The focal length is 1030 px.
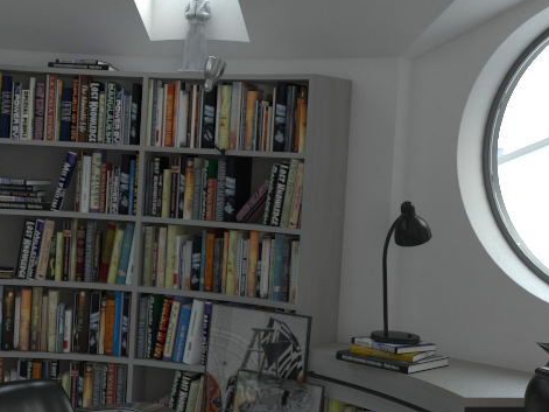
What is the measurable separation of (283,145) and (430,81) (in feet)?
2.63

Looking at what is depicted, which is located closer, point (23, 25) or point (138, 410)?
point (138, 410)

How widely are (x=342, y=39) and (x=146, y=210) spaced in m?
1.38

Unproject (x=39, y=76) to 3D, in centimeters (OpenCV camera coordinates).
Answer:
(-133, -73, 576)

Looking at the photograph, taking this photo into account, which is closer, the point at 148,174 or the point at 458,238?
the point at 458,238

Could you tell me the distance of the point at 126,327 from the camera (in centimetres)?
559

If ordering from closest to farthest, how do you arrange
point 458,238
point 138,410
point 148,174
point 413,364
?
point 138,410
point 413,364
point 458,238
point 148,174

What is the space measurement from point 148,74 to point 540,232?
20.7m

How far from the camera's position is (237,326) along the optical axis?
5.32m

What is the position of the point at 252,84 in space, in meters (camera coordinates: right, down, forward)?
(-0.12, -0.65, 5.51)

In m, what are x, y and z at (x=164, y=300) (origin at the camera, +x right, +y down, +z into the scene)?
(-0.59, 0.51, 5.52)

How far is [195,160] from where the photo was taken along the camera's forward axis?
5.52 meters

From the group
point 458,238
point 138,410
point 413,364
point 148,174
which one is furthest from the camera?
point 148,174

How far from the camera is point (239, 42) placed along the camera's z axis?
559 centimetres

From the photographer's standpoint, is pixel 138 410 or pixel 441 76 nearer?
pixel 138 410

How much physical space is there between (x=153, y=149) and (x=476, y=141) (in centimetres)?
167

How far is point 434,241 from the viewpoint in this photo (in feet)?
17.3

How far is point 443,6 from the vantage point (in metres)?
4.77

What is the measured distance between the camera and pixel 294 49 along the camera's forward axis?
18.1ft

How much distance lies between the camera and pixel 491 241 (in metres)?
5.19

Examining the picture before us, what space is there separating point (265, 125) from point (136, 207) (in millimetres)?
828

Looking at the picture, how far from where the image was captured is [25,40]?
5688mm

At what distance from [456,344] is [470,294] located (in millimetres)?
262
